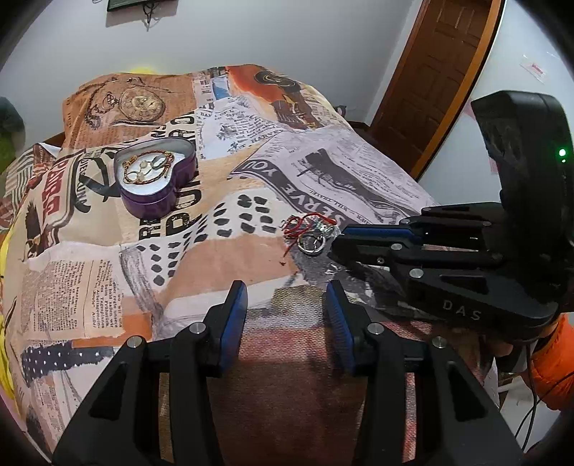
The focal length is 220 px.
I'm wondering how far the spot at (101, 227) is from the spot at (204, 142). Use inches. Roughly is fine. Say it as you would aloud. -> seven inches
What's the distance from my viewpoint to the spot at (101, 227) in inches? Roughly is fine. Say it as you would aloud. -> six inches
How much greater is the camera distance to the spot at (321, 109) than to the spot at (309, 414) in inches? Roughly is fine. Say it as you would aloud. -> eighteen inches
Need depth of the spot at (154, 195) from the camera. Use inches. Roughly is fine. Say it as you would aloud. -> seven inches
